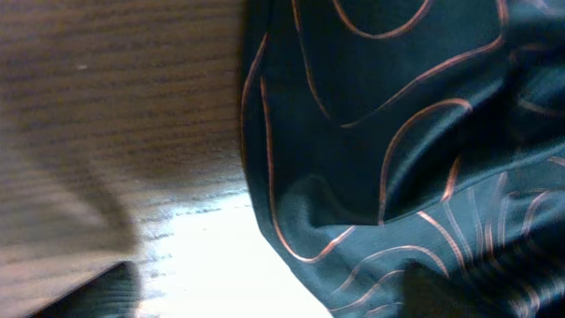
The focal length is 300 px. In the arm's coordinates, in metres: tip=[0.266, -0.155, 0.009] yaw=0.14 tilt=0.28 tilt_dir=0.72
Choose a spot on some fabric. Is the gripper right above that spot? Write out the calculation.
Fabric: at (403, 90)
Spot straight below the gripper: (252, 241)
Error right in the image ≈ 0.052 m
Error up in the image ≈ 0.055 m
Image right, in the arm's axes = (cos(yaw), sin(yaw)) = (cos(0.14), sin(0.14)) = (0.990, 0.140)
Image up, in the arm's axes = (-sin(yaw), cos(yaw)) = (-0.140, 0.990)
Move = error right × image right + error up × image up = 0.052 × (0.990, 0.140) + 0.055 × (-0.140, 0.990) = (0.044, 0.062) m
New position = tip + move = (0.266, -0.155) + (0.044, 0.062) = (0.310, -0.093) m
Distance to move = √(0.044² + 0.062²) = 0.076 m
Lined up (within 0.02 m)? 0.076 ≥ 0.02, so no
